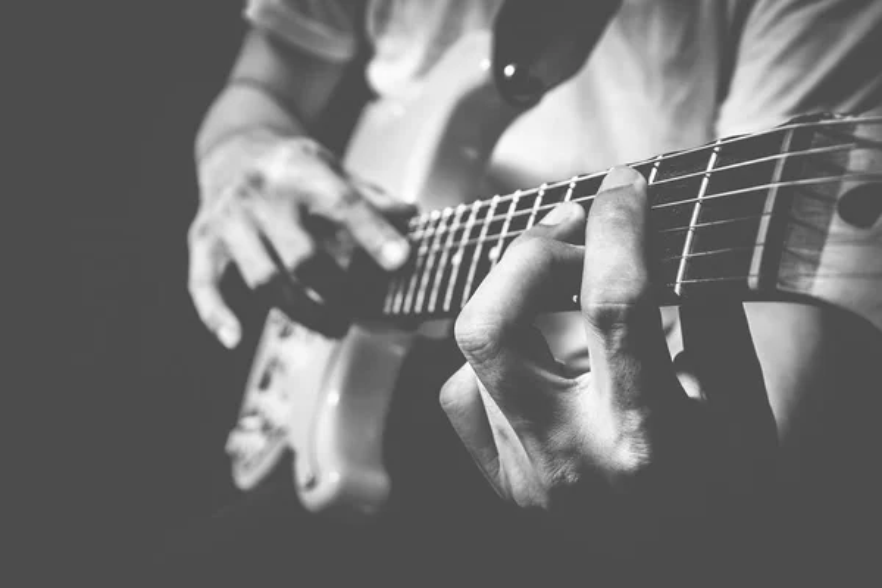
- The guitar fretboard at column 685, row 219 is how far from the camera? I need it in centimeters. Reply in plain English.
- From the viewpoint of this photo, the guitar fretboard at column 685, row 219 is 23.4 centimeters away.
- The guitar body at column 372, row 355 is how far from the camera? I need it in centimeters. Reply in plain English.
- From the viewpoint of this photo, the guitar body at column 372, row 355 is 43.3 centimeters away.
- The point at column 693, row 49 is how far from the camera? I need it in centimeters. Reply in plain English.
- From the viewpoint of this photo, the point at column 693, row 49 is 43.8 centimeters away.
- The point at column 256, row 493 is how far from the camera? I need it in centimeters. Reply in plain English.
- From the viewpoint of this photo, the point at column 256, row 493 is 53.4 centimeters away.
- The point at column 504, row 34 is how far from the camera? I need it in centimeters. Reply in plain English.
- From the viewpoint of this photo, the point at column 504, row 34 is 39.4 centimeters away.
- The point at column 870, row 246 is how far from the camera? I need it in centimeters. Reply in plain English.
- From the viewpoint of this photo, the point at column 870, row 246 is 20.0 centimeters away.
